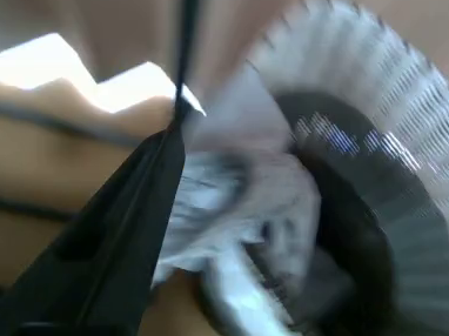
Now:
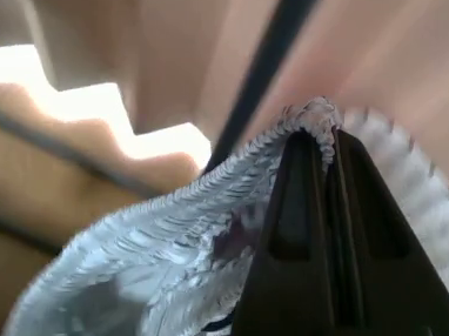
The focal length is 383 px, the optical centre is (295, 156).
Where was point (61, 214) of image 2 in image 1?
[54, 180]
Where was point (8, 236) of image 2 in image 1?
[3, 211]
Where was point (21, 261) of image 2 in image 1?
[24, 231]
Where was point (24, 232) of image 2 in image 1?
[17, 203]
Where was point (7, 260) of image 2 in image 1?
[10, 233]
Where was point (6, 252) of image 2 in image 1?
[6, 225]
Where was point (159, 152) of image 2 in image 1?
[130, 97]
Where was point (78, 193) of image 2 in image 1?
[59, 154]
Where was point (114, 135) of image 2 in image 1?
[79, 90]
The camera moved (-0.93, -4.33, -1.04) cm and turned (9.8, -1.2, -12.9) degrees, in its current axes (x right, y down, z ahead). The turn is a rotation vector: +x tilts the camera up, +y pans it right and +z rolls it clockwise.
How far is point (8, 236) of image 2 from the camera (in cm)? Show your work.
Match in image 1: (3, 211)
Lens distortion: too large to triangulate
Depth by eye ≈ 58.5 cm
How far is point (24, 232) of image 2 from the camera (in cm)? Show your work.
Match in image 1: (17, 203)
Lens distortion: too large to triangulate
Depth by eye ≈ 59.5 cm
